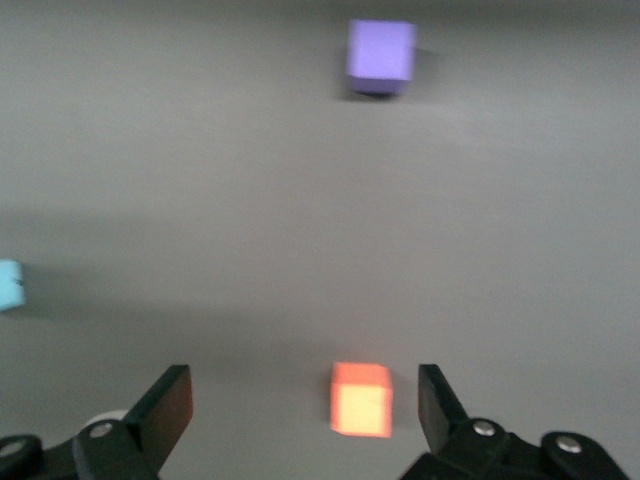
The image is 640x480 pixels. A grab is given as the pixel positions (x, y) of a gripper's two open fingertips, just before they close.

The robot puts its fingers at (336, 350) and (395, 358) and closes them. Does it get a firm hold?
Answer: No

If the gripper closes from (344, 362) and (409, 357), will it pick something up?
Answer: No

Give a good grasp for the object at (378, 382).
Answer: [[329, 394], [392, 399]]

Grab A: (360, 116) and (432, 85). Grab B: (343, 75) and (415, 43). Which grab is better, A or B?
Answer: B

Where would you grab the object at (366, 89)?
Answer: [[343, 58], [414, 62]]

